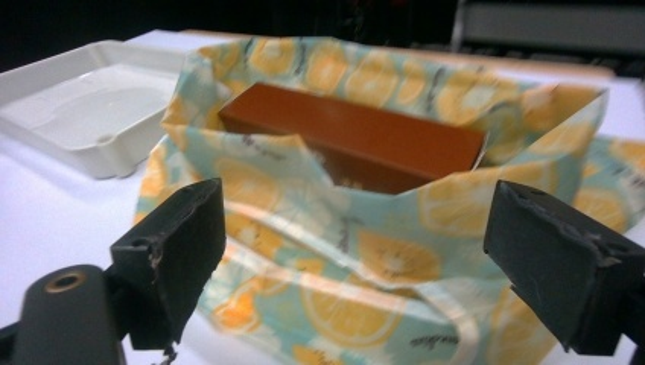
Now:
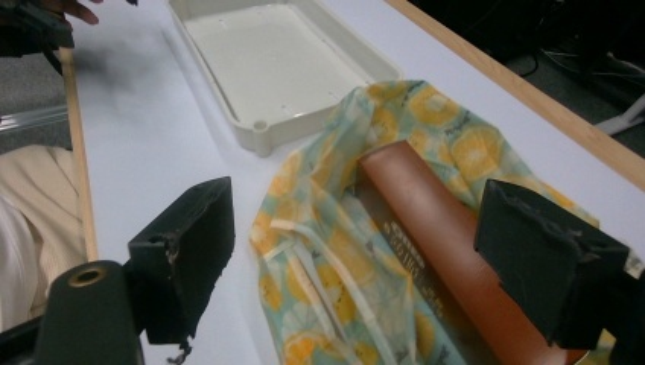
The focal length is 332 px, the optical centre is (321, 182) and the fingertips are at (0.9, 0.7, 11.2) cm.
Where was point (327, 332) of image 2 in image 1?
[258, 268]
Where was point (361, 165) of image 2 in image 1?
[223, 115]
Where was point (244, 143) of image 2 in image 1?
[98, 174]
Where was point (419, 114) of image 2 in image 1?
[263, 68]
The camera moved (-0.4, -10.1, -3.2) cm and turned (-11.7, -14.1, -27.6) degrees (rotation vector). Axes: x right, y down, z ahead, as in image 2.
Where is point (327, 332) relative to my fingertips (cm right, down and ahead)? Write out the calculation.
Match in image 1: (258, 268)
Lens distortion: small
With the camera's turn undone = (258, 268) rotated by (11.7, 14.1, 27.6) degrees = (323, 181)
Parallax in y = 181 - 332 = -151 px
Pixels from centre = 181 - 182 = -1 px
Depth = (focal length * move down - pixels from centre * move ahead) / parallax = (332 * (-10.1) - (-1) * (-3.2)) / (-151) = (-3353.2 - 3.2) / (-151) = -3356.4 / (-151) = 22.2 cm
Right of the camera = (x - centre x) * depth / focal length = (327 - 321) * 22.2 / 332 = 0.4 cm
Down from the camera = (y - centre y) * depth / focal length = (332 - 182) * 22.2 / 332 = 10.0 cm
Offset = (right, down, depth) - fingertips = (0.4, 10.0, 22.2) - (0.9, 0.7, 11.2) = (-0.5, 9.3, 11.0) cm
Between the fingers? no
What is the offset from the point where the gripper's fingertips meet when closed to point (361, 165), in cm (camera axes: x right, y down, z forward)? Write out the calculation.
Match in image 1: (223, 115)
Lens distortion: small
With the camera's turn undone = (223, 115) rotated by (11.7, 14.1, 27.6) degrees = (361, 25)
Parallax in y = 25 - 165 = -140 px
Pixels from centre = 25 - 182 = -157 px
Depth = (focal length * move down - pixels from centre * move ahead) / parallax = (332 * (-10.1) - (-157) * (-3.2)) / (-140) = (-3353.2 - 502.4) / (-140) = -3855.6 / (-140) = 27.5 cm
Right of the camera = (x - centre x) * depth / focal length = (361 - 321) * 27.5 / 332 = 3.3 cm
Down from the camera = (y - centre y) * depth / focal length = (165 - 182) * 27.5 / 332 = -1.4 cm
Offset = (right, down, depth) - fingertips = (3.3, -1.4, 27.5) - (0.9, 0.7, 11.2) = (2.4, -2.1, 16.3) cm
Between the fingers? no
